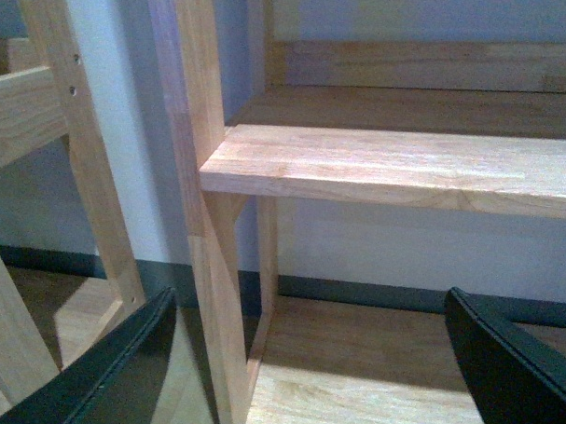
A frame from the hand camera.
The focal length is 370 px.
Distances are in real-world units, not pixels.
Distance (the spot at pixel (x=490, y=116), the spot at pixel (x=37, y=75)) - 51 centimetres
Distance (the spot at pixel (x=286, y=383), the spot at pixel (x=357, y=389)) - 11 centimetres
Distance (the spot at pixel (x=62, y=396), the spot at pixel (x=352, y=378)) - 57 centimetres
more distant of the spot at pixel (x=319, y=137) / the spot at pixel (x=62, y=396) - the spot at pixel (x=319, y=137)
